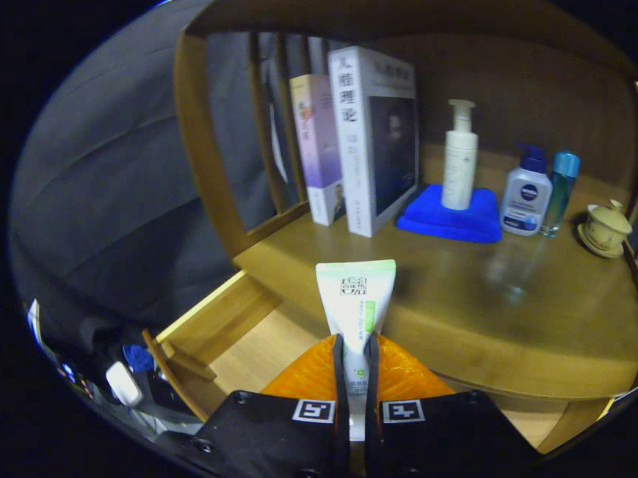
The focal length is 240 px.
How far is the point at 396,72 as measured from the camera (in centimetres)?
22.5

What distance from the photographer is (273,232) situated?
356 mm

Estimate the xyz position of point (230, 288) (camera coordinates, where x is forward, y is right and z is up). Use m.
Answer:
(0.298, -0.119, -0.073)

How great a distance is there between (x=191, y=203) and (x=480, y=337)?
89.3 centimetres

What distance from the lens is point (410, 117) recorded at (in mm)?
283

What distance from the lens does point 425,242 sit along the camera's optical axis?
0.894 feet

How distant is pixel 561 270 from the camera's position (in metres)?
0.168

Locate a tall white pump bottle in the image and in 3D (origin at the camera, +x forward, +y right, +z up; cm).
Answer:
[459, 158], at (25.6, 17.7, 12.2)

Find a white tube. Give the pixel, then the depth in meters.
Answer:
[355, 300], 0.141 meters

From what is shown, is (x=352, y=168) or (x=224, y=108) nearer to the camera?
(x=352, y=168)

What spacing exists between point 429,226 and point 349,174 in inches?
4.89

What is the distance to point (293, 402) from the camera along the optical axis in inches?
2.51

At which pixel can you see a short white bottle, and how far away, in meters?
[525,198], 0.209 meters

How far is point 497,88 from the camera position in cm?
22.0

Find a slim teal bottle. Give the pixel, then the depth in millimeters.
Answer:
(561,184), 173 millimeters

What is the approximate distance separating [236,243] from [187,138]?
0.170 m

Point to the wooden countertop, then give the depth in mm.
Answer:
(473,312), 170 mm

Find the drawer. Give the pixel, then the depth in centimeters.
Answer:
[230,334], 31.1 centimeters

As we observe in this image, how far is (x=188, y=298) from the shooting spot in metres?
0.807

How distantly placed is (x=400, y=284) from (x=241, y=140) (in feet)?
2.527

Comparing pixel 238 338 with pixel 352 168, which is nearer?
pixel 352 168

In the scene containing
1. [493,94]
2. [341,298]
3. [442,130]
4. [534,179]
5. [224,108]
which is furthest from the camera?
[224,108]

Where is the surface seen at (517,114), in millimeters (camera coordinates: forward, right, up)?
(225, 291, 229)
